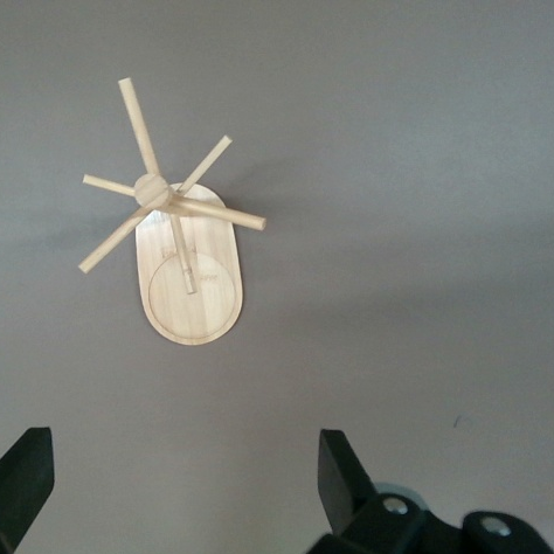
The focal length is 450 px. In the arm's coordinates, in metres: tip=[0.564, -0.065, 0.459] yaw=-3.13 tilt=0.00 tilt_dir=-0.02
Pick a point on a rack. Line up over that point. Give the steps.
Rack: pixel (193, 281)
Spot straight below the gripper: (208, 302)
Offset right in the image ≈ -0.019 m
Offset up in the image ≈ 0.029 m
Image right, in the arm's axes = (cos(yaw), sin(yaw)) = (cos(-3.13), sin(-3.13)) = (-1.000, -0.012)
Image up, in the arm's axes = (-sin(yaw), cos(yaw)) = (0.012, -1.000)
Move = offset right * image right + offset up * image up = -0.019 * (-1.000, -0.012) + 0.029 * (0.012, -1.000) = (0.019, -0.029) m
Goal = tip + move = (0.564, -0.065) + (0.019, -0.029) = (0.583, -0.094) m
Length of the move = sqrt(0.019^2 + (-0.029)^2) = 0.035 m
Already lined up (within 0.02 m)? 0.035 >= 0.02, so no
